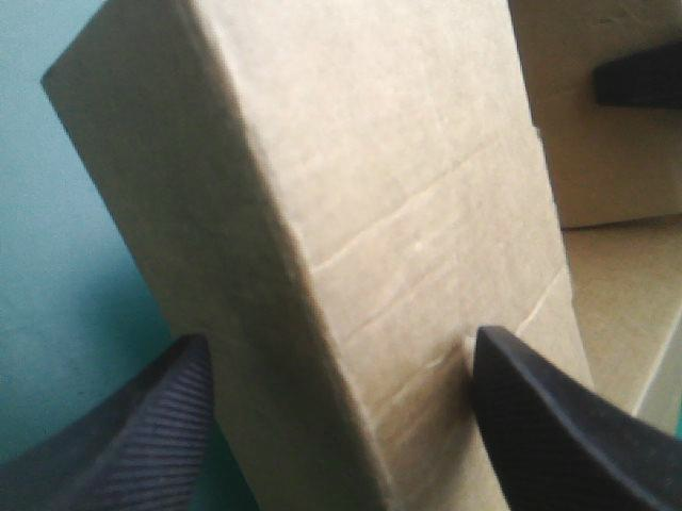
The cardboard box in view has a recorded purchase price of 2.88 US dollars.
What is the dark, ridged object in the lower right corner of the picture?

A gripper finger

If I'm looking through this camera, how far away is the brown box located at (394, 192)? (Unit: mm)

Approximately 110 mm.

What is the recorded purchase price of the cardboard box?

The recorded purchase price of the cardboard box is 2.88 US dollars.

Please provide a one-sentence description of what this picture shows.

The picture shows a close view of a brown cardboard box tilted against a teal background, with two dark, ridged gripper fingers at the lower edge.

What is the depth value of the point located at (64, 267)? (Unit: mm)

Roughly 302 mm.

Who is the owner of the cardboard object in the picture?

The owner of the cardboard object cannot be determined from the photo.

